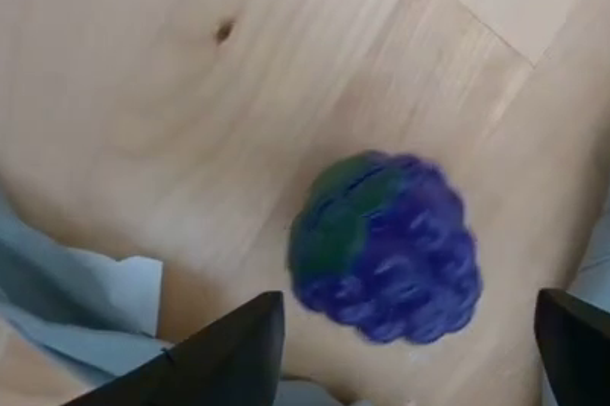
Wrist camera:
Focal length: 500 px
Q1. What's the horizontal offset of the grey cloth at (x=17, y=279) from the tool tip in this view (cm)?
A1. Left by 9.3 centimeters

Q2. How far is it, along the gripper's heading, from the fingertips to the grey cloth at (x=17, y=279) (cm)?
A2. 0.9 centimeters

